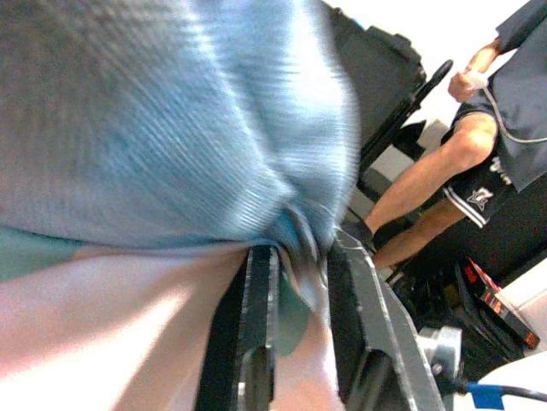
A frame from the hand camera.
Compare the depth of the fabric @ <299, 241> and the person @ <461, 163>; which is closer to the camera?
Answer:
The fabric.
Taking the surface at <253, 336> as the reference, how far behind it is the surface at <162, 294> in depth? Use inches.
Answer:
0.9 inches.
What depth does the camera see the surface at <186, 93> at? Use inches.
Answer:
2.4 inches.
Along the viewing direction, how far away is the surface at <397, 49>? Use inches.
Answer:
36.4 inches.
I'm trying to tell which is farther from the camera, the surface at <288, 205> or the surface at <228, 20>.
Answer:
The surface at <288, 205>.
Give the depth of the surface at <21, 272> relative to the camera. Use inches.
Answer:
3.4 inches.
